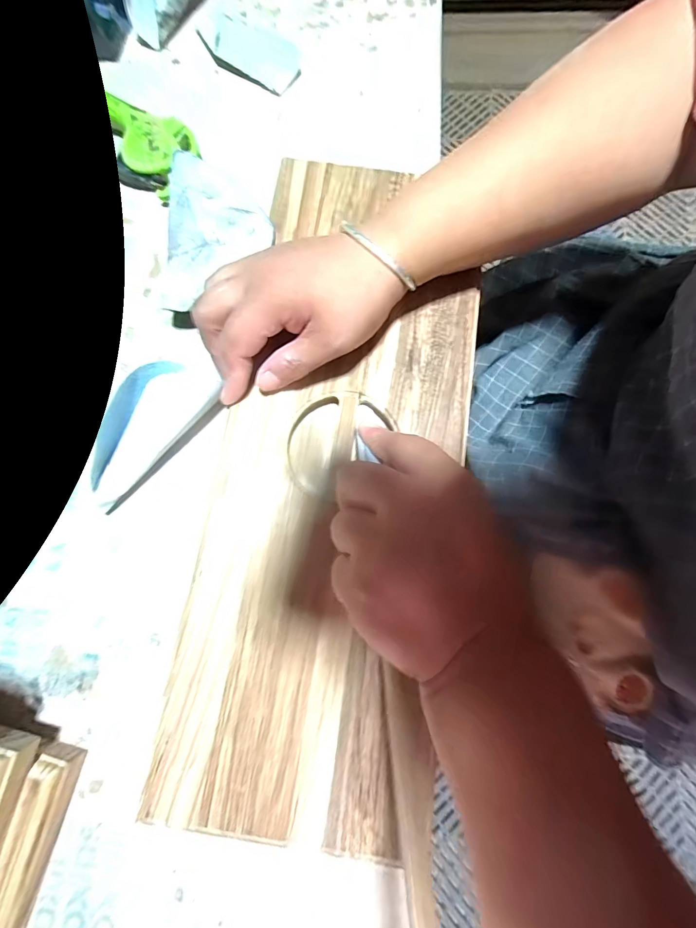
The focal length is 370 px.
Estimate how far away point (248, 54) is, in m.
0.307
